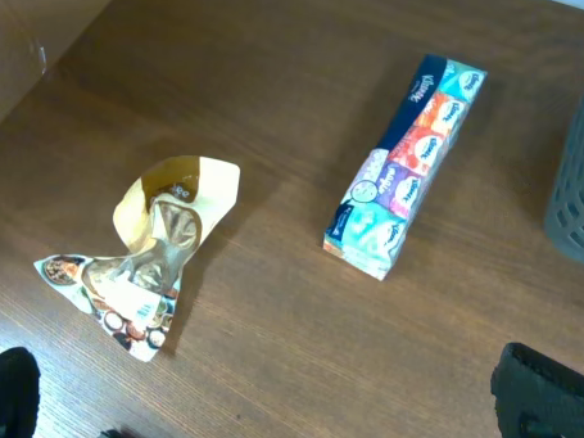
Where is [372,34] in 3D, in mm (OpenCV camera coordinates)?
(111, -255, 577)

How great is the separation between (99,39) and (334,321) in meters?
0.510

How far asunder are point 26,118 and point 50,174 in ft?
0.324

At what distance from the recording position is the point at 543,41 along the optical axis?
22.13 inches

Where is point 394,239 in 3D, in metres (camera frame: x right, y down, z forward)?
(0.098, 0.020, 0.400)

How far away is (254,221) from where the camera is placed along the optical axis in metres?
0.475

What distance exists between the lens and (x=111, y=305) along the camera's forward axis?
40.6 centimetres

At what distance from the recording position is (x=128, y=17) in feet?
1.991

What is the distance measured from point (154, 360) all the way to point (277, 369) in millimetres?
126

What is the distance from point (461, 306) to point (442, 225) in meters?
0.090

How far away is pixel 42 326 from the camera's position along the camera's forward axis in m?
0.436

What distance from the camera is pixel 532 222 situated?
18.24 inches

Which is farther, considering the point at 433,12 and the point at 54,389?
the point at 433,12

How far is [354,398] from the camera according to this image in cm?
40.0

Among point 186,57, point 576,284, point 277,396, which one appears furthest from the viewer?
point 186,57

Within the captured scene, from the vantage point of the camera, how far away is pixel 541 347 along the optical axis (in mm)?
413

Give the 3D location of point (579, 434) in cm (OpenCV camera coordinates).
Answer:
(5.0, 3.8, 7.2)

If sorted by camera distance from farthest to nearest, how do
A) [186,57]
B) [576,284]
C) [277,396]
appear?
[186,57]
[576,284]
[277,396]

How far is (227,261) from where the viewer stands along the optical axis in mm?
457

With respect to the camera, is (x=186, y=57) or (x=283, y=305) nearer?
(x=283, y=305)

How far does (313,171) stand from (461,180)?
172 mm

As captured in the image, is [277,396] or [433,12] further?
[433,12]

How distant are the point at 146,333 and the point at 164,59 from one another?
0.371 metres
